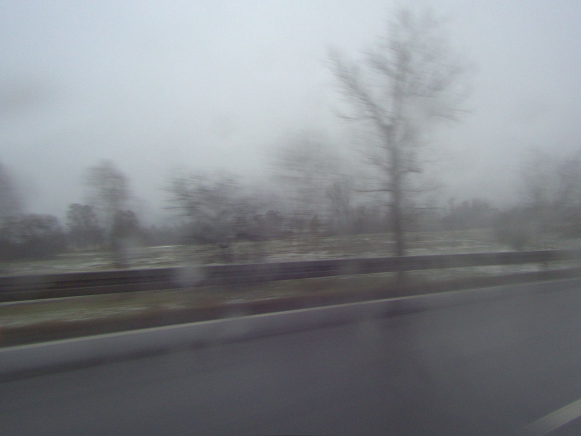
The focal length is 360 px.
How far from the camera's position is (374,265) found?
24.0 ft

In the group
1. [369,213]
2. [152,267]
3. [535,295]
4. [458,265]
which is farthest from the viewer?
[369,213]

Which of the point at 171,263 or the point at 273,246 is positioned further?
the point at 273,246

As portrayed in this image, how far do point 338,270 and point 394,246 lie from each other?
2425cm

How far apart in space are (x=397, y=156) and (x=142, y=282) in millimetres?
26316

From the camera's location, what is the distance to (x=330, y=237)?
1287 centimetres

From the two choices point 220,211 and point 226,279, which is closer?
point 226,279

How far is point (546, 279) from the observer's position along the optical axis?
9.18m

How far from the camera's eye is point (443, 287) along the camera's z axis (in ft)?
25.7

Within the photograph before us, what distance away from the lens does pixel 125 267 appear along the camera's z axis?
5.05 m

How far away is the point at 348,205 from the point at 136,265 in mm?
11269

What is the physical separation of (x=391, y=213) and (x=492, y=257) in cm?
2088

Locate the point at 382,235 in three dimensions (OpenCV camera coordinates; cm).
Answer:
(760, 141, 2942)

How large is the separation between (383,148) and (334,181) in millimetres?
15902

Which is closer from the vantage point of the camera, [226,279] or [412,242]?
[226,279]

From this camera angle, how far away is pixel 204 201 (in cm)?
3298

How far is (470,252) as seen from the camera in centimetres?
895

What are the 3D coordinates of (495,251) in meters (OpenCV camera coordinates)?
(5.29, 0.83, 9.16)

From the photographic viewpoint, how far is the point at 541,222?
66.0ft

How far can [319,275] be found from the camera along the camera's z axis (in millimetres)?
6671

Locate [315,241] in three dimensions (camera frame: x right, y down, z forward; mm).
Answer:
(897, 826, 12875)

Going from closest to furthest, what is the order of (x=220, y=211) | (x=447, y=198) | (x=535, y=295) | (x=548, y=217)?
(x=535, y=295) < (x=548, y=217) < (x=447, y=198) < (x=220, y=211)

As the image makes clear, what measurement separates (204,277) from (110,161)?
97.1ft
